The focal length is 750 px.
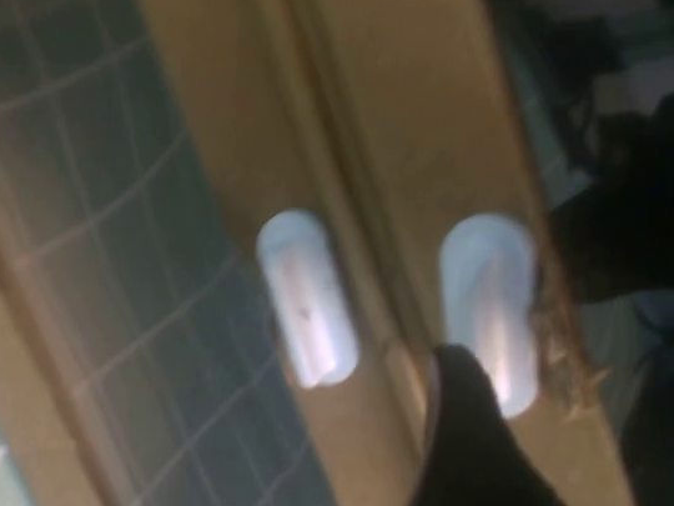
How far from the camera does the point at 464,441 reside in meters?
0.080

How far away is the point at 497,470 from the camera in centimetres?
7.3

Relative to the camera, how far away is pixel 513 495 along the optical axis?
6.7 cm

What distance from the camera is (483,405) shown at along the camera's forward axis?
3.55 inches

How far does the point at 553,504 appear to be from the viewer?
0.064 meters

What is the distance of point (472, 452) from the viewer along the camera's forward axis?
0.077 meters

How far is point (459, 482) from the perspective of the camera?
7.0 cm

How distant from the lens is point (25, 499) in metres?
0.238
